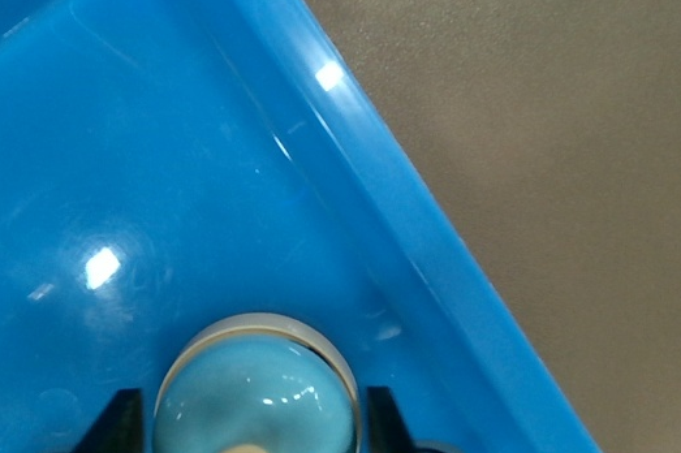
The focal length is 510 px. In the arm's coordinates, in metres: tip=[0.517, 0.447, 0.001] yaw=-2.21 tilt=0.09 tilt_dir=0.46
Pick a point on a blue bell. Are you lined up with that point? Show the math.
Blue bell: at (258, 436)
Going straight down, the gripper lands at: (253, 406)
Error right in the image ≈ 0.006 m
Error up in the image ≈ 0.008 m, ignoring height (the point only appears below the landing spot because of the viewpoint)
Image right, in the arm's axes = (cos(yaw), sin(yaw)) = (cos(-2.21), sin(-2.21)) = (-0.597, -0.803)
Image up, in the arm's axes = (-sin(yaw), cos(yaw)) = (0.803, -0.597)
Move = error right * image right + error up * image up = 0.006 * (-0.597, -0.803) + 0.008 * (0.803, -0.597) = (0.003, -0.010) m
Target = tip + move = (0.517, 0.447) + (0.003, -0.010) = (0.520, 0.437) m
Distance to move = sqrt(0.003^2 + (-0.010)^2) = 0.010 m
Lined up (within 0.02 m)? 0.010 < 0.02, so yes
